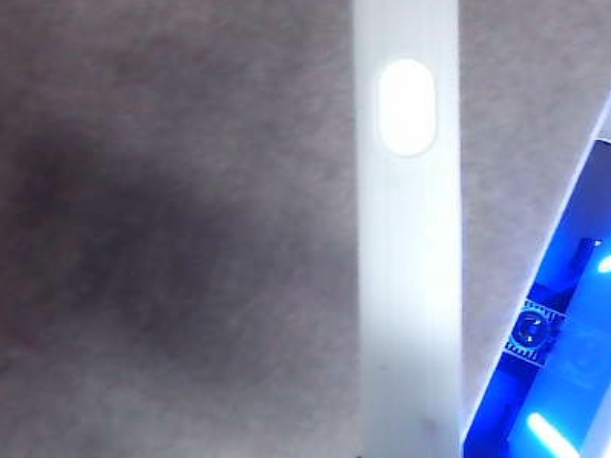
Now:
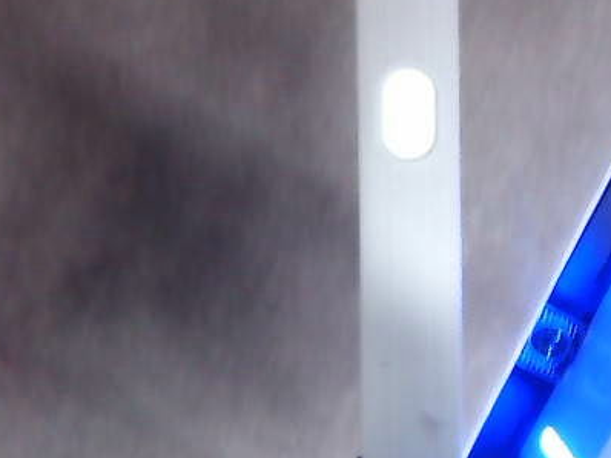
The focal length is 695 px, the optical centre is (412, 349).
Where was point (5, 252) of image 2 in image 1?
[20, 239]
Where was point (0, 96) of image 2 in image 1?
[7, 87]
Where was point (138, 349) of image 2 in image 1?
[156, 326]
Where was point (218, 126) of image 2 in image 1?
[221, 106]
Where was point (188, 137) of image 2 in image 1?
[192, 118]
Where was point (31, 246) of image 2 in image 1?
[45, 232]
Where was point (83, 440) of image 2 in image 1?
[107, 418]
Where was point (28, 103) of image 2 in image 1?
[34, 93]
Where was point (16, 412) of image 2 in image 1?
[39, 395]
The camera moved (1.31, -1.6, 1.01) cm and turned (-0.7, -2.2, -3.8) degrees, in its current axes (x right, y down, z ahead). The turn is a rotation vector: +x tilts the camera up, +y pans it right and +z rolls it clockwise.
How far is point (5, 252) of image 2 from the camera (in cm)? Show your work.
Same point in image 1: (20, 239)
Lens distortion: small
With the camera's turn undone = (20, 239) rotated by (0.7, 2.2, 3.8) degrees = (62, 208)
Parallax in x = 62 - 5 = 57 px
Pixels from centre = 62 - 412 = -350 px
Depth = (focal length * move right - pixels from centre * move ahead) / parallax = (695 * 1.31 - (-350) * 1.01) / 57 = (910.45 - (-353.5)) / 57 = 1263.95 / 57 = 22.2 cm
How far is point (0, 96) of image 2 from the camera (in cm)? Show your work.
Same point in image 1: (7, 87)
Lens distortion: small
With the camera's turn undone = (7, 87) rotated by (0.7, 2.2, 3.8) degrees = (58, 58)
Parallax in x = 58 - 0 = 58 px
Pixels from centre = 58 - 412 = -354 px
Depth = (focal length * move right - pixels from centre * move ahead) / parallax = (695 * 1.31 - (-354) * 1.01) / 58 = (910.45 - (-357.54)) / 58 = 1267.99 / 58 = 21.9 cm
